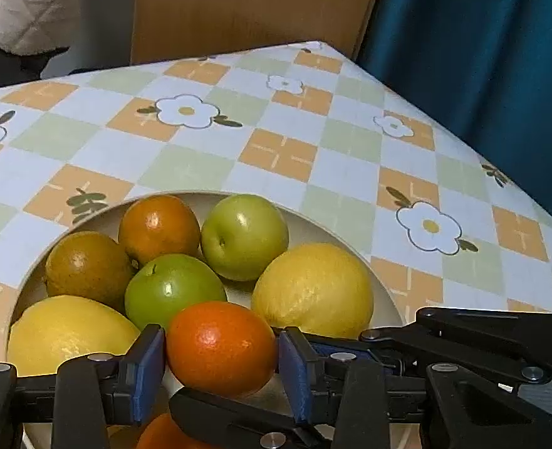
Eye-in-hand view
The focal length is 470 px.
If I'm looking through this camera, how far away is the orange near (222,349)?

14.0 centimeters.

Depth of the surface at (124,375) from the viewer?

10.5 centimeters.

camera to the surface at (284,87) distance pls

45.6 centimeters.

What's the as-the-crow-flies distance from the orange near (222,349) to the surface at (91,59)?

113.6 centimeters.

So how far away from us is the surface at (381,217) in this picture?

33.8 centimeters.

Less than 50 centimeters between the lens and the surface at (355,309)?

Yes.

